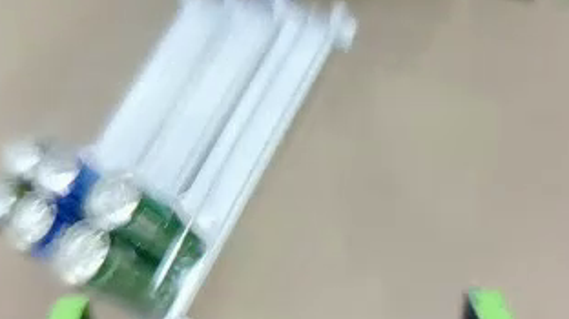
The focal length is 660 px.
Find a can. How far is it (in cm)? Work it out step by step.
Location: (141, 219)
Edges: (131, 244), (161, 201)
Size in pixels = sqrt((161 - 131)**2 + (244 - 201)**2) = 52 px
Actual size ~ 4.6 cm
Distance = focal length * actual size / size in pixels = 660 * 4.6 / 52 = 58.4 cm
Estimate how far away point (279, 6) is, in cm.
75.5
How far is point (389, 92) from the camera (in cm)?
66.8
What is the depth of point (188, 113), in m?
0.73
